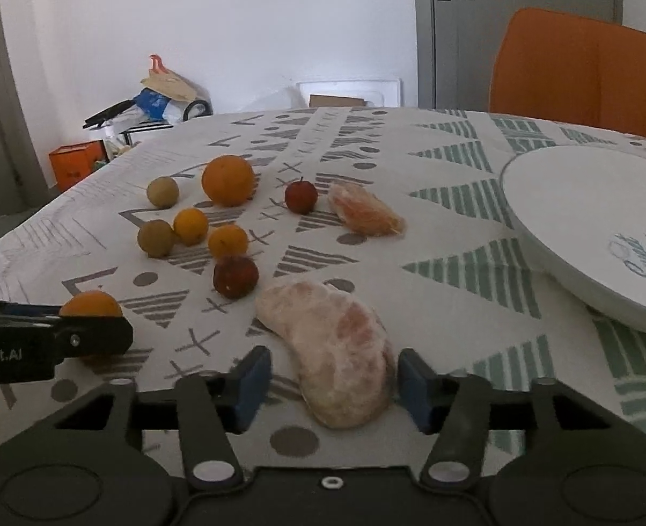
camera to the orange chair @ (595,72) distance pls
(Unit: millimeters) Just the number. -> 568
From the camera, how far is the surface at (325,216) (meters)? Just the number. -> 0.280
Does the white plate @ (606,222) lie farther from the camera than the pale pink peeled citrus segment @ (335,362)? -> Yes
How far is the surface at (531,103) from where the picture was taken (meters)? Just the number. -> 0.582
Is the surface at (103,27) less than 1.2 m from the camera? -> No
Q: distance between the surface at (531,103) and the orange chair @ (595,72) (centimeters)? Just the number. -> 18.3
